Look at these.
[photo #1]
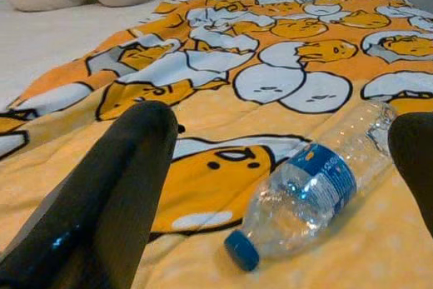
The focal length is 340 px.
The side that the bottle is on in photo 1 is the right.
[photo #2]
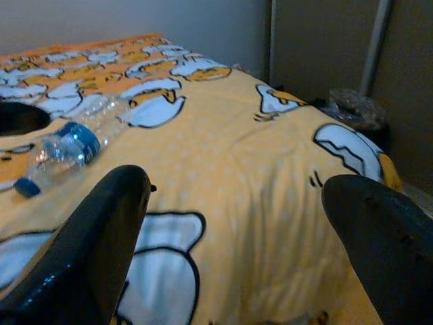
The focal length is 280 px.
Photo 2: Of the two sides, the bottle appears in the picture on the left.
